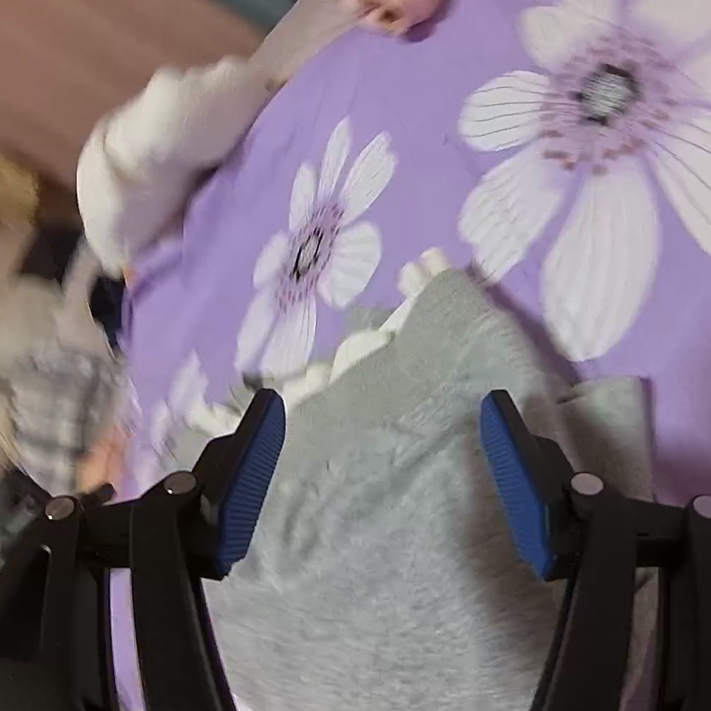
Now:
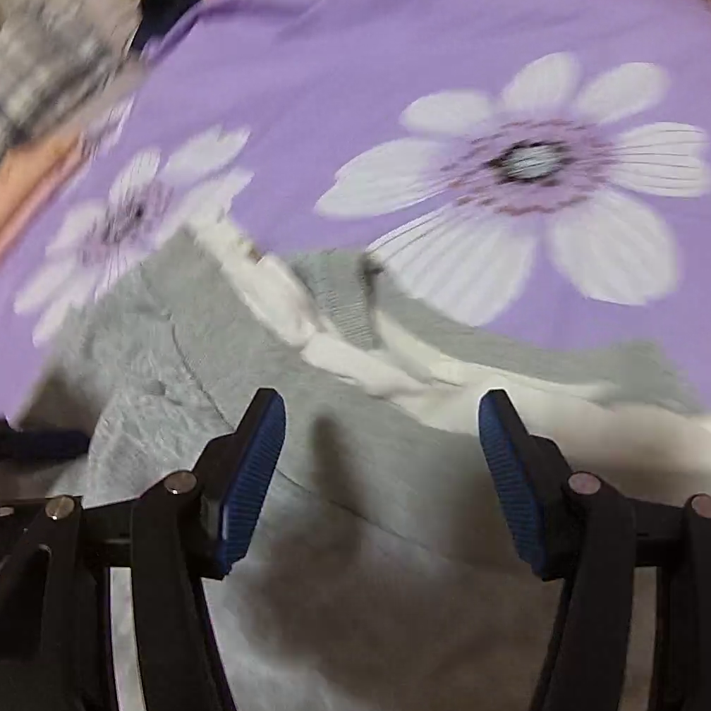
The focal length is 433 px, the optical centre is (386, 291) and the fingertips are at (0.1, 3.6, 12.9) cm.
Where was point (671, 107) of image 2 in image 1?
[358, 138]
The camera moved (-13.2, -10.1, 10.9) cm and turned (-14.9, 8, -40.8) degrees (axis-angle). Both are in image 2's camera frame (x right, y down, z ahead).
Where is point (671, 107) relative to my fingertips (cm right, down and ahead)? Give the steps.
Match in image 1: (358, 138)
Lens distortion: too large to triangulate
Estimated depth: about 22.5 cm
Right of the camera: about 19.2 cm
Down from the camera: about -12.4 cm
From the fingertips = (right, down, depth) - fingertips = (19.2, -12.4, 22.5) - (0.1, 3.6, 12.9) = (19.1, -16.0, 9.6) cm
Between the fingers? no
